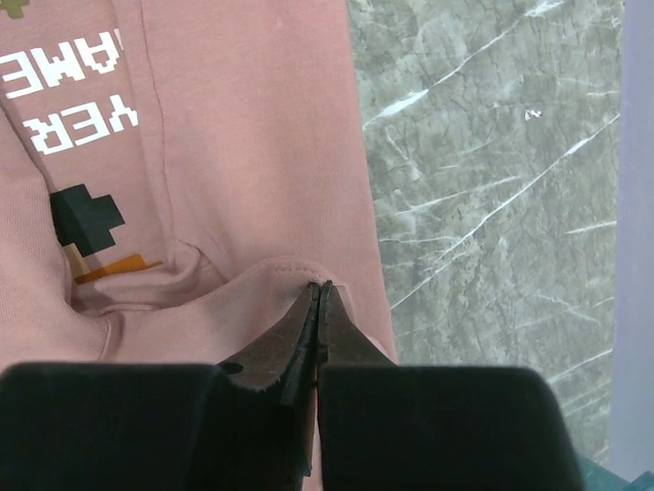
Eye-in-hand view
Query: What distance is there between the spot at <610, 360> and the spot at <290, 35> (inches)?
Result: 17.3
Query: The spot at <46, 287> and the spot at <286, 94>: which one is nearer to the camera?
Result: spot at <46, 287>
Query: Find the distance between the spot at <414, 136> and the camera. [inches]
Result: 8.7
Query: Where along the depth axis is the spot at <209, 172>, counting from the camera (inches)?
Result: 6.8
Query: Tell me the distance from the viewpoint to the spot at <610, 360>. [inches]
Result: 16.2
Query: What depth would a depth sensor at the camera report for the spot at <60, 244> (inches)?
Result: 5.9
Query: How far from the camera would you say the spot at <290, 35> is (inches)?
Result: 6.7
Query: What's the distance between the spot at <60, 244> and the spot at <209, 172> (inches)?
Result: 2.5
